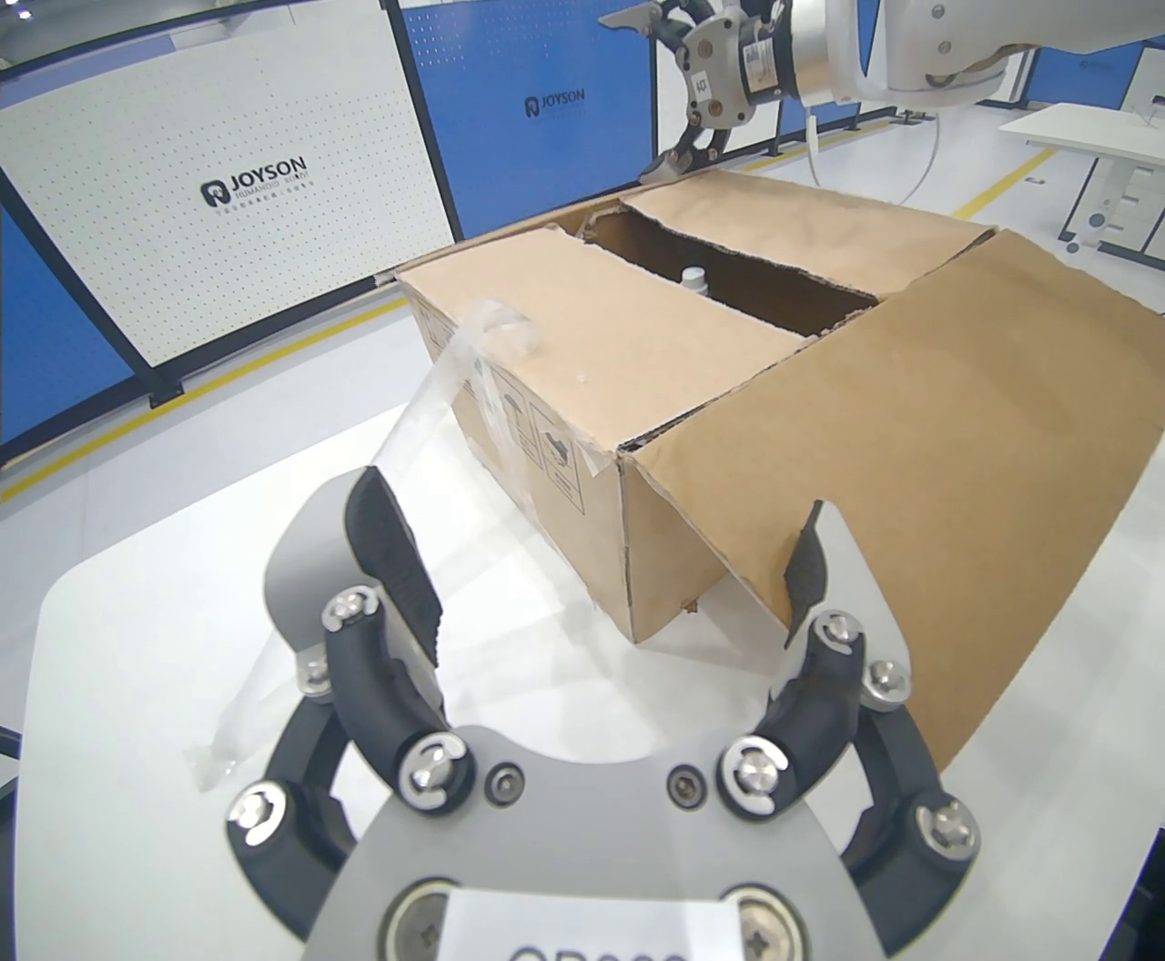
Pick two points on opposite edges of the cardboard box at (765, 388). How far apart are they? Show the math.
Actual span: about 31.1 cm
Edges: (673, 615), (844, 196)
Span in the image = sqrt((844 - 673)^2 + (615 - 196)^2) = 453 px
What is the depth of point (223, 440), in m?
1.456
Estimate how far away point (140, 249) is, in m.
1.448
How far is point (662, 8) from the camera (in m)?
0.295
